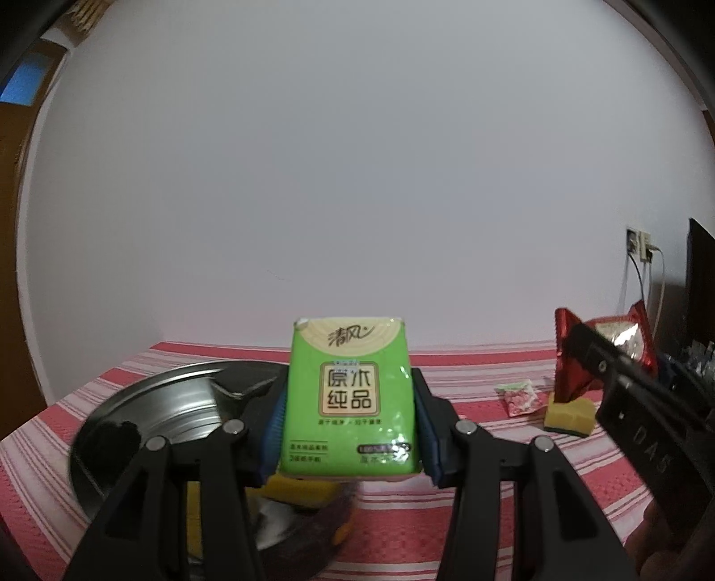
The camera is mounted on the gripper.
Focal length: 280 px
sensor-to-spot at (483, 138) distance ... 16 in
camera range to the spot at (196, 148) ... 19 in
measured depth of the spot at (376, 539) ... 6 in
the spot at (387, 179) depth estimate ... 19 in
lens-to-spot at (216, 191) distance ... 20 in
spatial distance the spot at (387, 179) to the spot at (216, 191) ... 14 in
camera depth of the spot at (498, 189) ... 18 in
